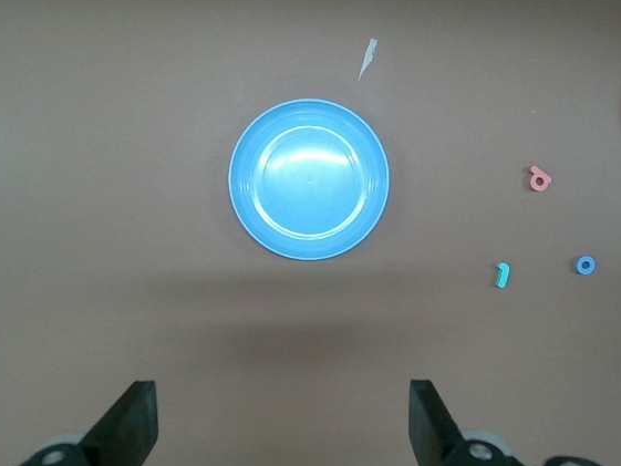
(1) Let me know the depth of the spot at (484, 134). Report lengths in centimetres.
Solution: About 55.5 cm from the camera.
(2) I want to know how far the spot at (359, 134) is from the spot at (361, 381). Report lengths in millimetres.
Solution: 324 mm or so.
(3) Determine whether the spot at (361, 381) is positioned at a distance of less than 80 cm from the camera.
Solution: yep
